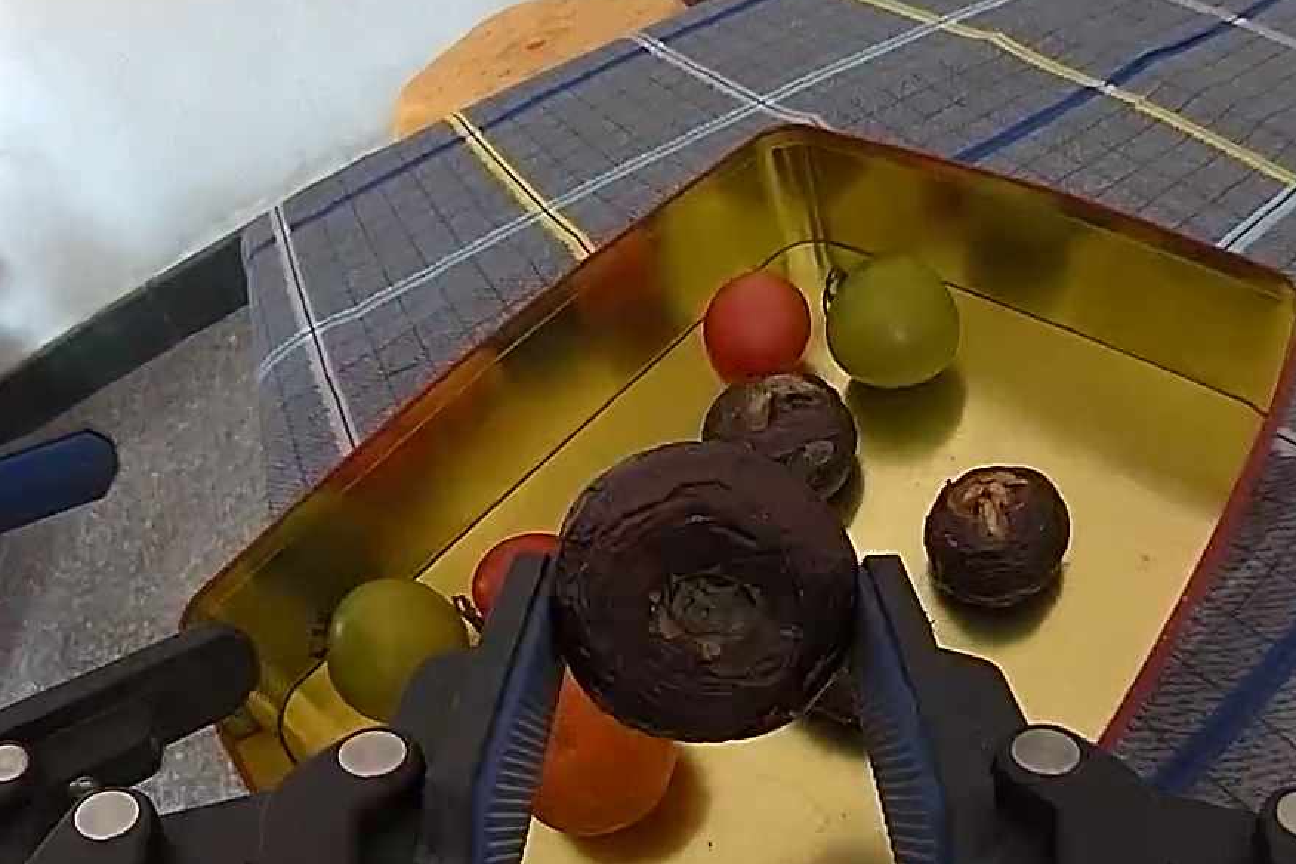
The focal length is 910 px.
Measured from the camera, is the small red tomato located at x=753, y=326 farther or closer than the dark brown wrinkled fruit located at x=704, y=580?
farther
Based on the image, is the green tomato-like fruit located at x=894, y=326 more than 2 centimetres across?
yep
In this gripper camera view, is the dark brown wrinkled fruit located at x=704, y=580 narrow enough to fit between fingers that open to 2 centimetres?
nope
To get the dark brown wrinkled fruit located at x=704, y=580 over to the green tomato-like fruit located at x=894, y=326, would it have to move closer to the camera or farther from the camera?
farther
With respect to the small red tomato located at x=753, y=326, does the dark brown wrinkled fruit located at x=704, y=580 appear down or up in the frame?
down
